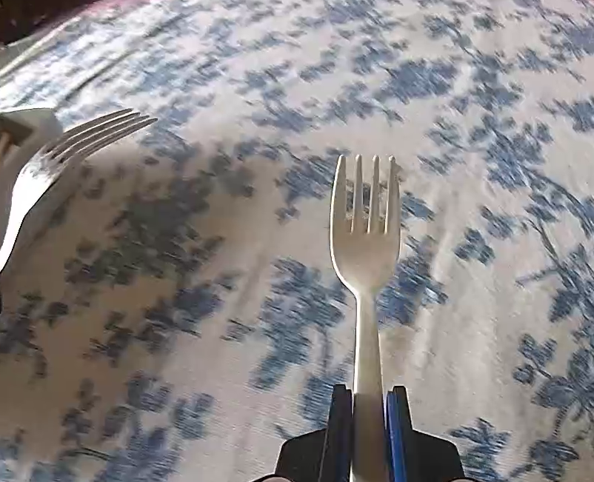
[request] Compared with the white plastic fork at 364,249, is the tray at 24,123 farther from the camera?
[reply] Yes.
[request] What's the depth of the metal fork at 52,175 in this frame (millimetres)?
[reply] 152 millimetres.
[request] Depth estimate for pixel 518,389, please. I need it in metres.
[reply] 0.14 metres.
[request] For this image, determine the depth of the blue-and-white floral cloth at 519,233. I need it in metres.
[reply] 0.19 metres.
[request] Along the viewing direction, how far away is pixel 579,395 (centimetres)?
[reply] 13 centimetres.
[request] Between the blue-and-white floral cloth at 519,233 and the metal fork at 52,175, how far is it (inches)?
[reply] 8 inches.
